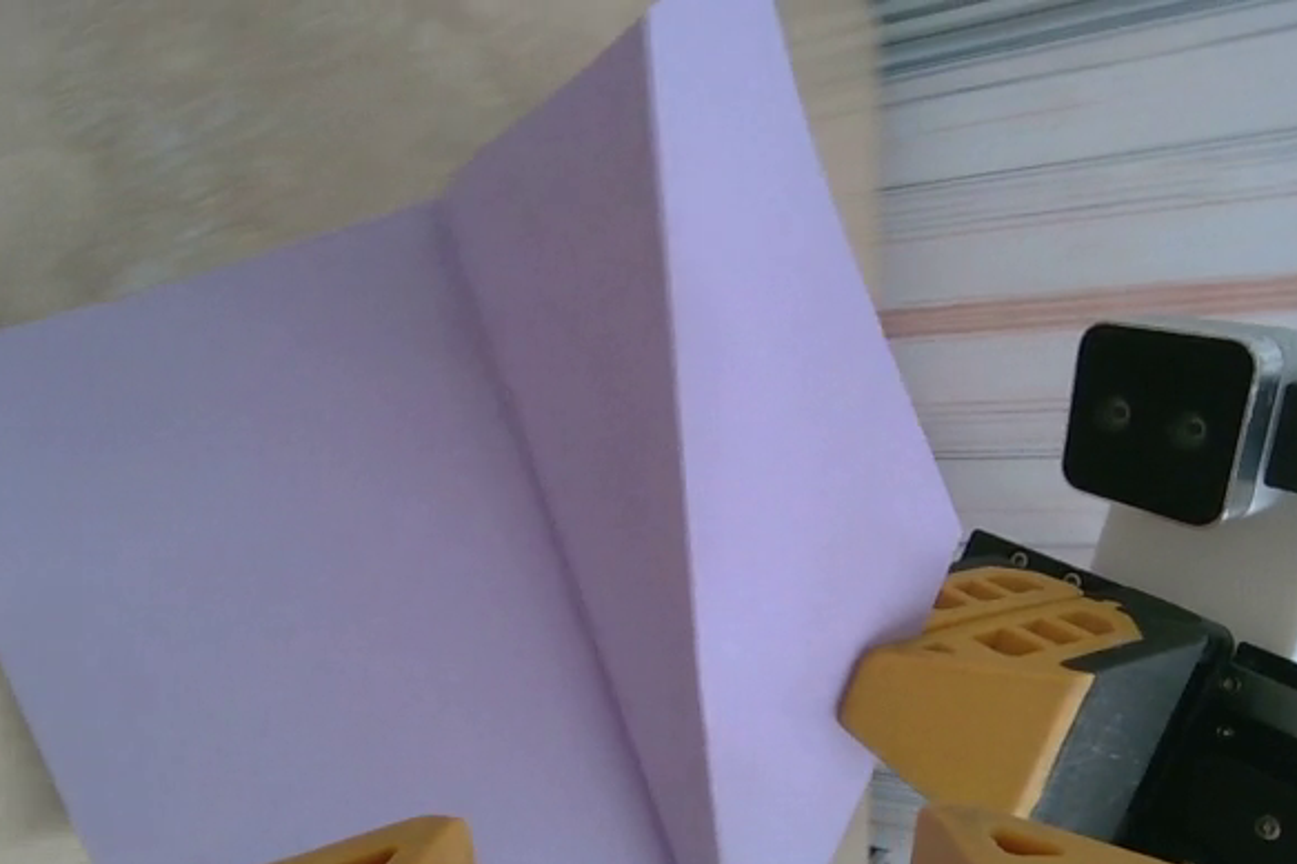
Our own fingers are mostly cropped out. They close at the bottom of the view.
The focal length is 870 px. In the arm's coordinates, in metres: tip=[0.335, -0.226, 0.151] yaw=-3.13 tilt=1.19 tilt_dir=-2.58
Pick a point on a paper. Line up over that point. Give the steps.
Paper: pixel (505, 505)
Going straight down, the gripper lands at: (25, 737)
Offset right in the picture ≈ 0.016 m
Offset up in the picture ≈ 0.039 m
Picture right, in the arm's axes = (cos(yaw), sin(yaw)) = (cos(-3.13), sin(-3.13)) = (-1.000, -0.012)
Picture up, in the arm's axes = (-sin(yaw), cos(yaw)) = (0.012, -1.000)
Move = offset right × picture right + offset up × picture up = 0.016 × (-1.000, -0.012) + 0.039 × (0.012, -1.000) = (-0.016, -0.039) m
Target = tip + move = (0.335, -0.226) + (-0.016, -0.039) = (0.319, -0.265) m
Distance to move = √((-0.016)² + (-0.039)²) = 0.042 m
Lined up before moving (within 0.02 m)? 0.042 ≥ 0.02, so no
